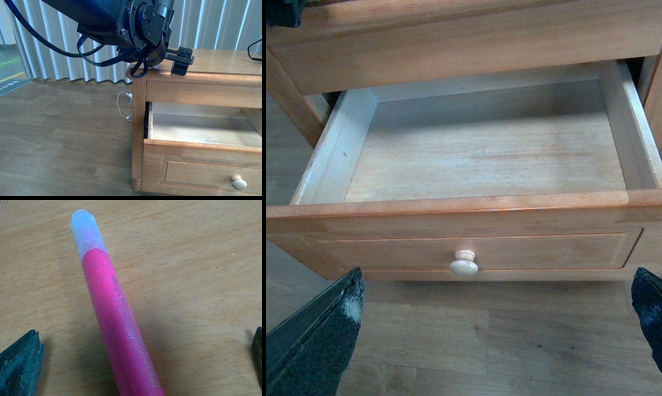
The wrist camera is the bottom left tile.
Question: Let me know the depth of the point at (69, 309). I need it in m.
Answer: 0.129 m.

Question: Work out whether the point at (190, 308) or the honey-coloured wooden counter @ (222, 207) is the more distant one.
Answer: The honey-coloured wooden counter @ (222, 207).

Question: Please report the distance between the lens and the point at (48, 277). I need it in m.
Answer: 0.143 m.

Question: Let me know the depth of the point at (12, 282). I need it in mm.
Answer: 144 mm.

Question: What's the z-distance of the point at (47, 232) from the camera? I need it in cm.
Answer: 16.7 cm.

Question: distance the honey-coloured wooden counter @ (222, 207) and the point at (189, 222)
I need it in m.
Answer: 0.024 m.

